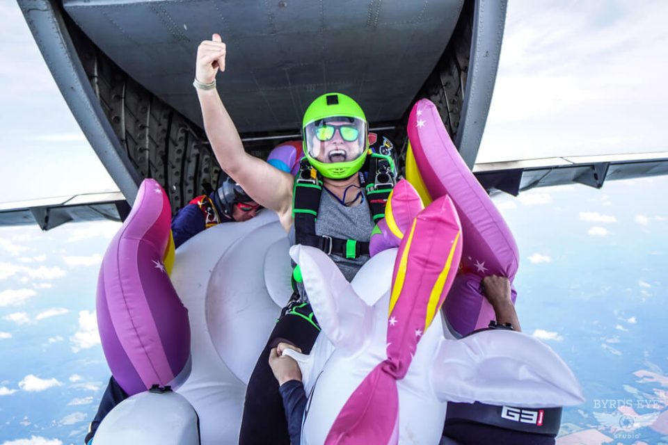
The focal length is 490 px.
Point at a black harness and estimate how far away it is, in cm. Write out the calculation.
Position in the image: (314, 190)
Endpoints: (295, 238), (394, 163)
Size in pixels = √((394 - 295)² + (238 - 163)²) = 124 px
True size ≈ 39.3 cm
Depth = focal length × true size / size in pixels = 490 × 39.3 / 124 = 155.3 cm
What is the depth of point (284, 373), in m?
1.247
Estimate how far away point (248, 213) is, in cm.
216.1
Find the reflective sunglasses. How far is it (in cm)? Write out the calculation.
Position in the image: (332, 129)
Endpoints: (315, 132), (359, 133)
Size in pixels = √((359 - 315)² + (133 - 132)²) = 44 px
True size ≈ 13.8 cm
Depth = focal length × true size / size in pixels = 490 × 13.8 / 44 = 153.7 cm
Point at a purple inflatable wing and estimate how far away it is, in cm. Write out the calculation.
Position in the image: (472, 217)
Endpoints: (424, 99), (493, 318)
Size in pixels = √((493 - 424)² + (318 - 99)²) = 230 px
True size ≈ 64.8 cm
Depth = focal length × true size / size in pixels = 490 × 64.8 / 230 = 138.1 cm
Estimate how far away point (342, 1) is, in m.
1.837
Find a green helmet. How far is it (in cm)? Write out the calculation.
Position in the image: (336, 131)
Endpoints: (330, 92), (340, 179)
Size in pixels = √((340 - 330)² + (179 - 92)²) = 88 px
True size ≈ 27.5 cm
Depth = focal length × true size / size in pixels = 490 × 27.5 / 88 = 153.1 cm
